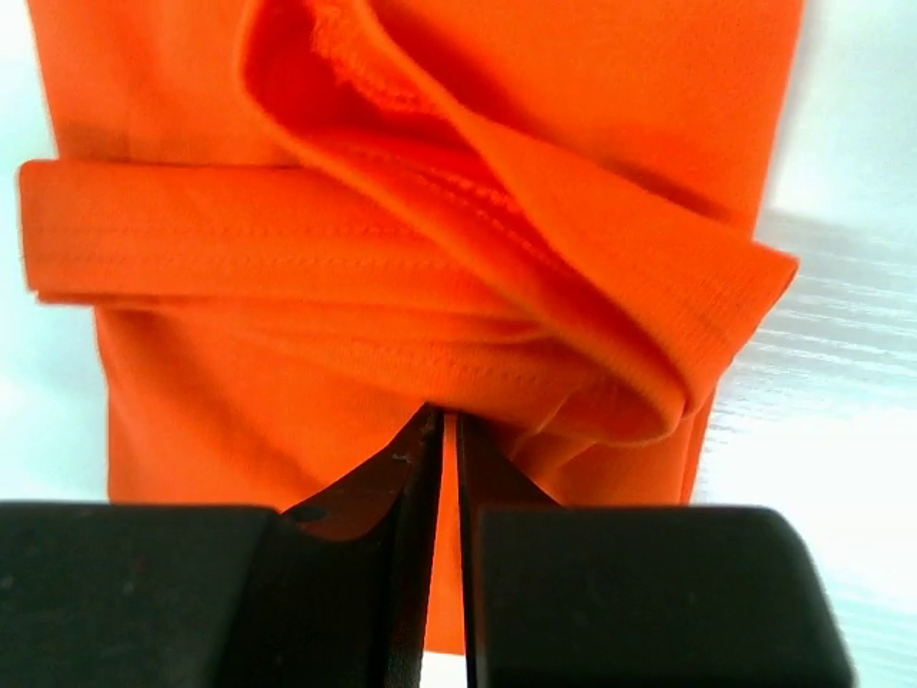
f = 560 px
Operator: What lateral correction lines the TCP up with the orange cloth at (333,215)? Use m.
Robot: Approximately 0.024 m to the left.
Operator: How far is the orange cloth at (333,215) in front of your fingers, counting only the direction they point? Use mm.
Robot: Still 17 mm.
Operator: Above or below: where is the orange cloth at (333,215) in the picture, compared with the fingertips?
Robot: The orange cloth at (333,215) appears above the fingertips in the picture.
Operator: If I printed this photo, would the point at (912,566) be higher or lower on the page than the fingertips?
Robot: In the photo, the point at (912,566) appears lower than the fingertips.
